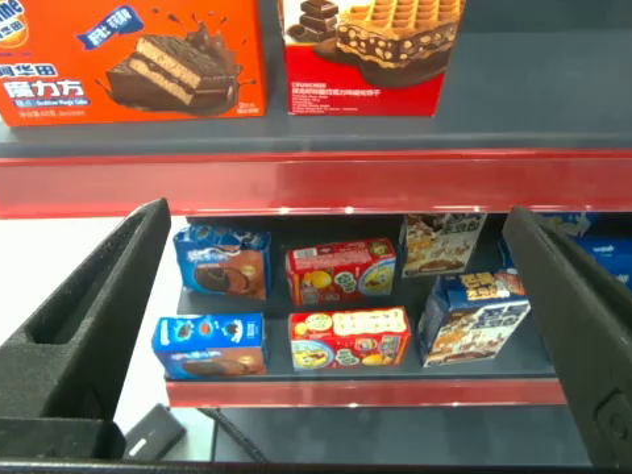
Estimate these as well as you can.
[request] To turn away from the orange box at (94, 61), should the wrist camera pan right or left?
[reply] right
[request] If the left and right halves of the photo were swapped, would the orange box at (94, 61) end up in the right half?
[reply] yes
